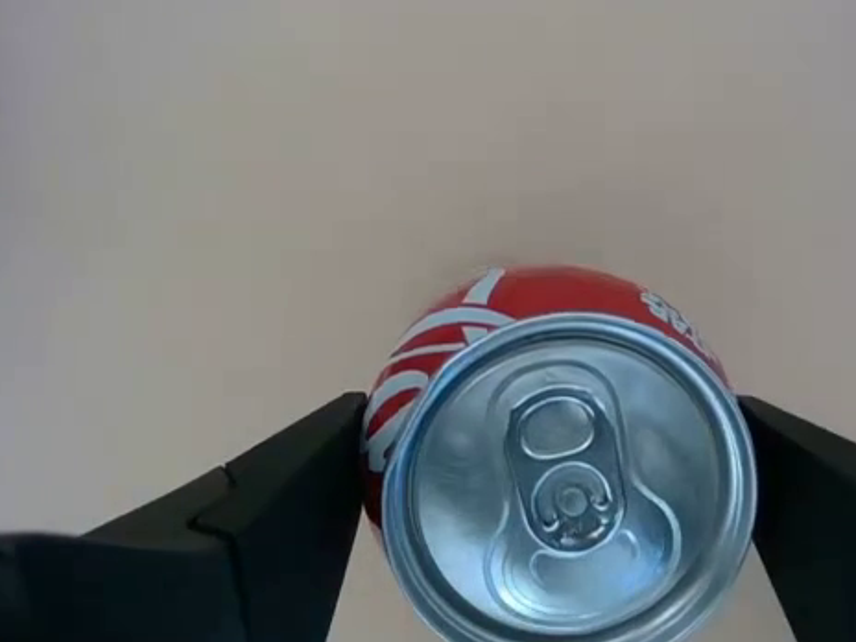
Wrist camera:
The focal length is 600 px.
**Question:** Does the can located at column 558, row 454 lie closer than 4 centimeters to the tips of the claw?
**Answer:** Yes.

